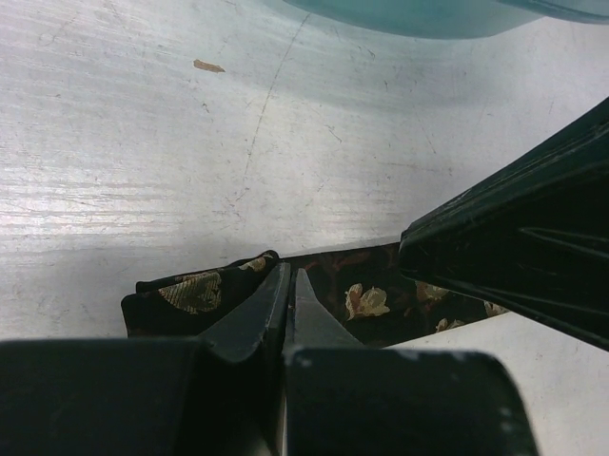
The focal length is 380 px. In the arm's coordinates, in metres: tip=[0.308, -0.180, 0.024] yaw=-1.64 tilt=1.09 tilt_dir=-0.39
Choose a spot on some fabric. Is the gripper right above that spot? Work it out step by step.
Fabric: pixel (387, 309)
Where the gripper would land: (276, 275)
Gap right in the picture ≈ 0.053 m
Gap up in the picture ≈ -0.016 m
Picture right, in the arm's axes = (cos(yaw), sin(yaw)) = (cos(-1.64), sin(-1.64)) = (-0.069, -0.998)
Picture up, in the arm's axes = (-sin(yaw), cos(yaw)) = (0.998, -0.069)
Move = gap right × picture right + gap up × picture up = 0.053 × (-0.069, -0.998) + (-0.016) × (0.998, -0.069) = (-0.020, -0.052) m
Target = tip + move = (0.308, -0.180) + (-0.020, -0.052) = (0.288, -0.232) m
Length of the move = √((-0.020)² + (-0.052)²) = 0.056 m
Lined up (within 0.02 m)? 0.056 ≥ 0.02, so no
